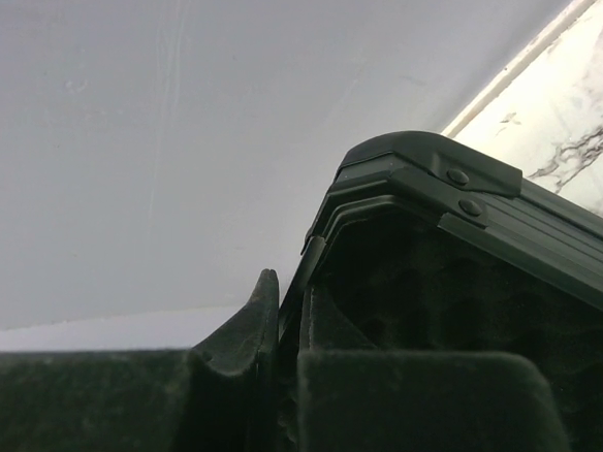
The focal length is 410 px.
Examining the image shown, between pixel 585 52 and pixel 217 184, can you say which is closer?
pixel 585 52

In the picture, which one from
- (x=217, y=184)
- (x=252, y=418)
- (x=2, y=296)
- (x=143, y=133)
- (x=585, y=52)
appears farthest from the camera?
(x=2, y=296)

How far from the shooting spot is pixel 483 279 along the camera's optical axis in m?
0.10

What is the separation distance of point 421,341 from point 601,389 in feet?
0.16

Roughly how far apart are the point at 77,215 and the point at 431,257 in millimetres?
366

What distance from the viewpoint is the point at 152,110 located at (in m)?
0.28

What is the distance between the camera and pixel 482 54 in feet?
0.96

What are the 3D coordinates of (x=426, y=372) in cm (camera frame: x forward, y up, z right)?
(3.3, -1.2, 1.0)

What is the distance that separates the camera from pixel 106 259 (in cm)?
46.9

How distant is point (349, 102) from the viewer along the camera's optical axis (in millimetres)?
316

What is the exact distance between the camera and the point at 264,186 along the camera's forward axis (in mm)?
399

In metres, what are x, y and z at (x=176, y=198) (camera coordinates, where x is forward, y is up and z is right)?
(0.387, 0.026, -0.118)

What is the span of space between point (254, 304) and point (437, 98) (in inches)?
11.11

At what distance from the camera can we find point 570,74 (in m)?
0.25

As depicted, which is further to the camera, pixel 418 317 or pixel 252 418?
pixel 418 317

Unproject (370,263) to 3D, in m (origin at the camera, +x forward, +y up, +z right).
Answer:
(0.110, -0.010, 0.019)

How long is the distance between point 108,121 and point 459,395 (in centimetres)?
30.5

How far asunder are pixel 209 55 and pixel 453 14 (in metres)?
0.16

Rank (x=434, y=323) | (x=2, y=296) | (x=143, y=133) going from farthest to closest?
(x=2, y=296) → (x=143, y=133) → (x=434, y=323)

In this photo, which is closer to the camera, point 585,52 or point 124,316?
point 585,52

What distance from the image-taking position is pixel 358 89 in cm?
30.4

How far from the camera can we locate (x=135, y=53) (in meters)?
0.24
